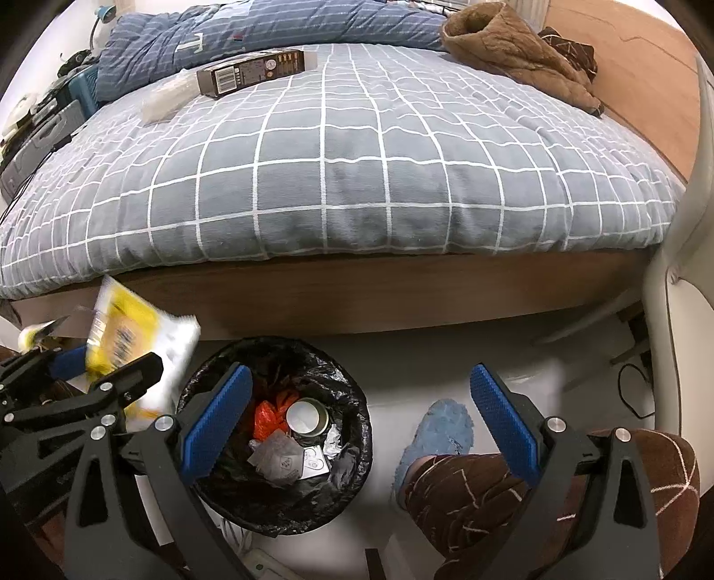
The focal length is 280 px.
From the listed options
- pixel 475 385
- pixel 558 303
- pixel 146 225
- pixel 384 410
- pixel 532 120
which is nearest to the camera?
pixel 475 385

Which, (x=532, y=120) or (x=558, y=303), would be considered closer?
(x=532, y=120)

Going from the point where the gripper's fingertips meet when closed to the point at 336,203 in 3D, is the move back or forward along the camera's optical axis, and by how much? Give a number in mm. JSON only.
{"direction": "forward", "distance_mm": 58}

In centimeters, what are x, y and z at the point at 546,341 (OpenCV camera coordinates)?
(48.0, 13.2, 59.4)

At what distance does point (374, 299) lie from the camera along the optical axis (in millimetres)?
309

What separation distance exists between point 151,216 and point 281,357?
0.264 meters

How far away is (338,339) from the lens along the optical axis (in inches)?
25.12

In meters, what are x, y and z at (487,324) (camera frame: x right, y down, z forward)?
(0.329, 0.088, 0.670)

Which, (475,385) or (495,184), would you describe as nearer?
(475,385)

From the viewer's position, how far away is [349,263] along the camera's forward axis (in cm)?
25.1

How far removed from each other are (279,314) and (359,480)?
226 millimetres

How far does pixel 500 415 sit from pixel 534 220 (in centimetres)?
18.8

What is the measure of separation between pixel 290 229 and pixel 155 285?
18.9 centimetres

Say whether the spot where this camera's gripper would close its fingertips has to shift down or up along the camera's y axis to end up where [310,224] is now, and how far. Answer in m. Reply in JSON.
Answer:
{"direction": "up", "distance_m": 0.084}

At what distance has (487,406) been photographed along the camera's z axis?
0.302 feet

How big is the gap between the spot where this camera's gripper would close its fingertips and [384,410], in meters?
0.485

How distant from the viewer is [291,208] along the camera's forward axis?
18.2 cm

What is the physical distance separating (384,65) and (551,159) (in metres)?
0.350

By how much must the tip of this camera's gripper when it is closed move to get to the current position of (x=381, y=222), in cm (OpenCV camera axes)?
(1.2, -8.6, 6.7)

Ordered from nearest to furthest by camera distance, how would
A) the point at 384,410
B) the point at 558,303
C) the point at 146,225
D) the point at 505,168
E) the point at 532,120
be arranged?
the point at 146,225 → the point at 505,168 → the point at 532,120 → the point at 558,303 → the point at 384,410

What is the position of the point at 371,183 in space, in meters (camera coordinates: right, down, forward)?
(0.006, -0.077, 0.186)

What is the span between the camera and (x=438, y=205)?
7.62 inches

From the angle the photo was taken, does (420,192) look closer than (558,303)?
Yes

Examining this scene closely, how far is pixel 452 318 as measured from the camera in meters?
0.375

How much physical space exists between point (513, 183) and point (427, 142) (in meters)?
0.080

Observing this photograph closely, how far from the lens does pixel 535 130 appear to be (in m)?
0.236

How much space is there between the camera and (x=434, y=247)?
0.215 meters
